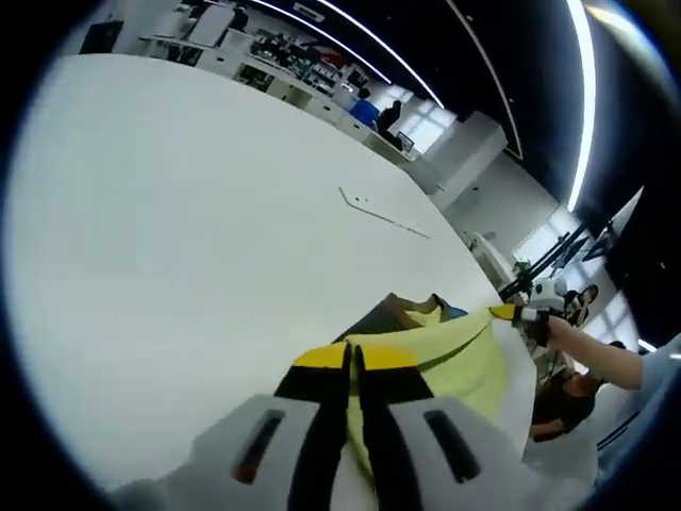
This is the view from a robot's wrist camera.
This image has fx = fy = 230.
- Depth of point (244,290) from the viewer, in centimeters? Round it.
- around 15 centimeters
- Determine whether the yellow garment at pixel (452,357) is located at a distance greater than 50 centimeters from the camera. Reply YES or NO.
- NO
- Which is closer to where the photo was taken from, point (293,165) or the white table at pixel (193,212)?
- the white table at pixel (193,212)
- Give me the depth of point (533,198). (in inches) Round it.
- around 139 inches
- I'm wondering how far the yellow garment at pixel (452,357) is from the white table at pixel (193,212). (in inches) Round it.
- around 13 inches
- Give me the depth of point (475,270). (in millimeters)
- around 687 millimeters
